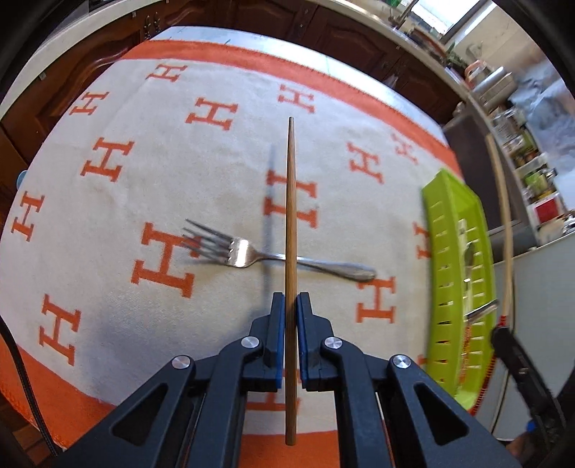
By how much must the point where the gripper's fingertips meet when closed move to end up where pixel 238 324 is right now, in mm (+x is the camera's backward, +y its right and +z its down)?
(-11, -32, 20)

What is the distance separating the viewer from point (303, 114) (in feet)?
0.737

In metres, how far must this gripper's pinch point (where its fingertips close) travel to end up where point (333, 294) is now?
0.055

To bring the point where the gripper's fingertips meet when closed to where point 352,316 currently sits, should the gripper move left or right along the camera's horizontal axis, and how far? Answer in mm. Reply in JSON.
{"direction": "right", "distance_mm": 55}

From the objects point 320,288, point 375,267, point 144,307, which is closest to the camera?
point 144,307

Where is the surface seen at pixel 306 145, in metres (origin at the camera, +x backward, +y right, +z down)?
(-0.209, 0.020, -0.101)

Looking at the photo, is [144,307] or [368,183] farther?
[368,183]

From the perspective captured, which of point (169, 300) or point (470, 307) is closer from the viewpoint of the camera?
point (169, 300)

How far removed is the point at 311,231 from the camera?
18.0 centimetres

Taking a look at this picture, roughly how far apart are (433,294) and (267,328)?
21.2cm

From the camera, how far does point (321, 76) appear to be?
0.896ft

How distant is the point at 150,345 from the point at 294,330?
0.098 meters

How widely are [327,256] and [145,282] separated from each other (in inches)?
5.56

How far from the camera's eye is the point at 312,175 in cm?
19.9

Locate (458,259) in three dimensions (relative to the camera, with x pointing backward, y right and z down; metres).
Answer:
(-0.181, 0.181, 0.015)

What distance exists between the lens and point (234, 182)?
171 mm

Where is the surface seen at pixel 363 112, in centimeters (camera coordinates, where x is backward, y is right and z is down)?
(-27.1, 11.4, -19.6)

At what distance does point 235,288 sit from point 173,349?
6.2cm

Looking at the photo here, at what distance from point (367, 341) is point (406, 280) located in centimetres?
7.8

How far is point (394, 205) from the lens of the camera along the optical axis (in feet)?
0.743

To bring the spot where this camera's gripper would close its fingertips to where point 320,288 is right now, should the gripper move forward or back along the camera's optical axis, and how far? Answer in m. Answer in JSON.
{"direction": "forward", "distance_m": 0.038}

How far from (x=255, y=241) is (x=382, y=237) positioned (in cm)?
12.7

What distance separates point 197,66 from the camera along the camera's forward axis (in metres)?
0.203

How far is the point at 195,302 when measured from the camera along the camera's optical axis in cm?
13.6

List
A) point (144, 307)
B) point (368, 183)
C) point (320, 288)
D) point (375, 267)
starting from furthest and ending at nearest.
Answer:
point (368, 183) > point (375, 267) > point (320, 288) > point (144, 307)

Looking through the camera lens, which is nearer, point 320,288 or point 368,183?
point 320,288

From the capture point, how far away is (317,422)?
0.133 metres
